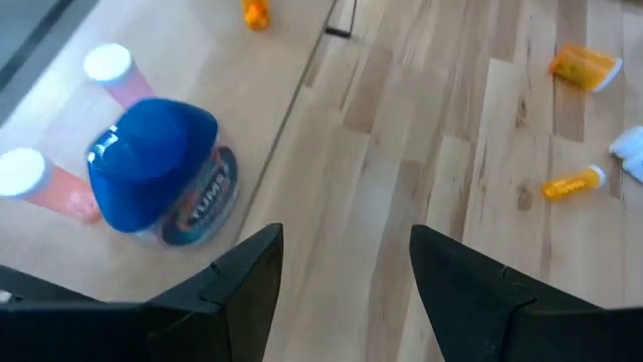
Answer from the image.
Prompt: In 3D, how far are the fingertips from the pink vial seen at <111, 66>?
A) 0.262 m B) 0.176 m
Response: B

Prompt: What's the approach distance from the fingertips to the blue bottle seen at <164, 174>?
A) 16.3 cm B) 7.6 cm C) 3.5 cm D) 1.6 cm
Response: C

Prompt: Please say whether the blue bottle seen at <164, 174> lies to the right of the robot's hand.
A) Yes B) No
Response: B

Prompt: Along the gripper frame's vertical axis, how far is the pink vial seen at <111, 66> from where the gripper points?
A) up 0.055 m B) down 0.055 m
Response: A

